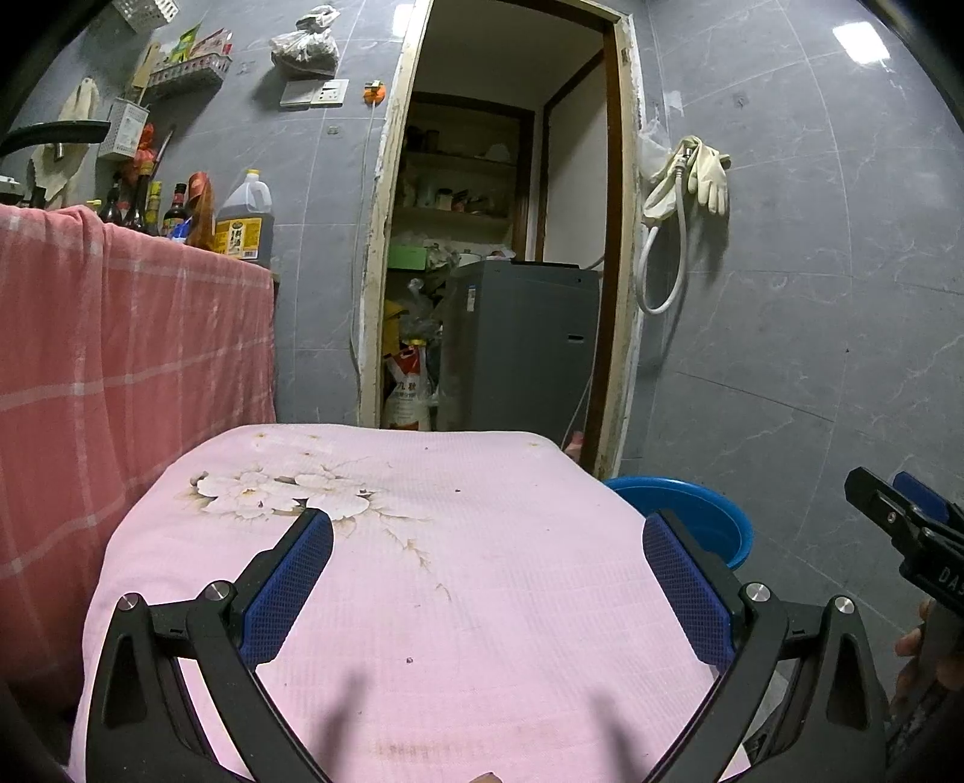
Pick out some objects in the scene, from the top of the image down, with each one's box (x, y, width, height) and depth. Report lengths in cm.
- clear plastic bag: [637, 119, 35, 67]; 79.2 cm
- white rubber glove: [688, 142, 41, 74]; 67.0 cm
- plastic jug: [215, 169, 59, 99]; 60.1 cm
- green box: [387, 244, 40, 26]; 182.1 cm
- gray washing machine: [437, 260, 163, 185]; 131.7 cm
- clear plastic bag: [399, 278, 40, 64]; 183.9 cm
- red and white sack: [383, 346, 48, 85]; 179.8 cm
- pink checkered cloth: [70, 425, 644, 358]; 18.9 cm
- blue plastic basin: [604, 476, 149, 93]; 48.1 cm

